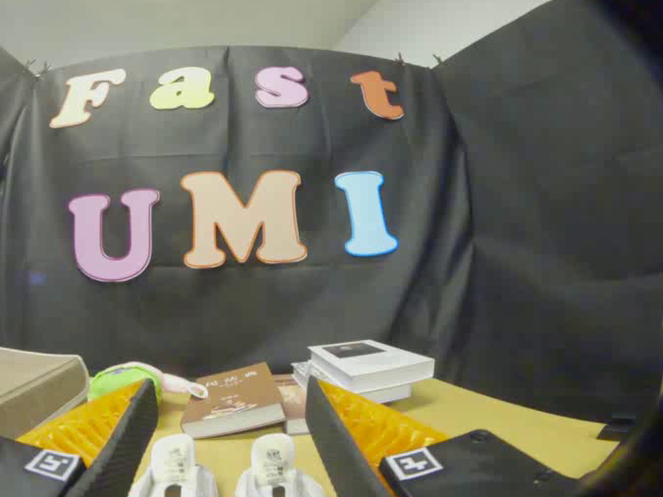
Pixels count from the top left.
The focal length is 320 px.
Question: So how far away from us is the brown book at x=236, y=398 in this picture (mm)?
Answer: 478 mm

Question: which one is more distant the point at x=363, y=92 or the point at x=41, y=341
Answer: The point at x=363, y=92

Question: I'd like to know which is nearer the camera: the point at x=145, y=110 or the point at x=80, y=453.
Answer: The point at x=80, y=453

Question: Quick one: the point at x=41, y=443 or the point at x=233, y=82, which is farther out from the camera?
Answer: The point at x=233, y=82

